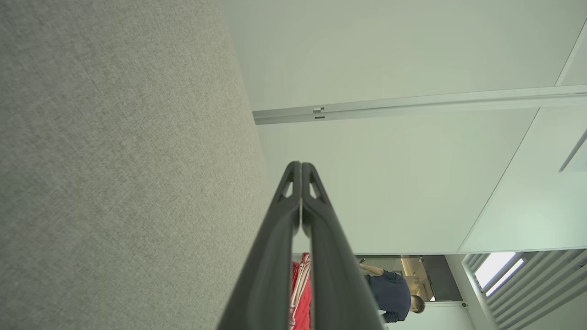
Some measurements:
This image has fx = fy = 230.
Query: Judging by depth only, is pixel (367, 119) nearer to the viewer than pixel (139, 100)?
Result: no
Query: what is distance of pixel (449, 27) to the camera
(Unit: cm)
Result: 56.9
Query: I need the actual distance from pixel (98, 131) to pixel (367, 119), not the on-screen one. (Unit: cm)
Result: 73.5
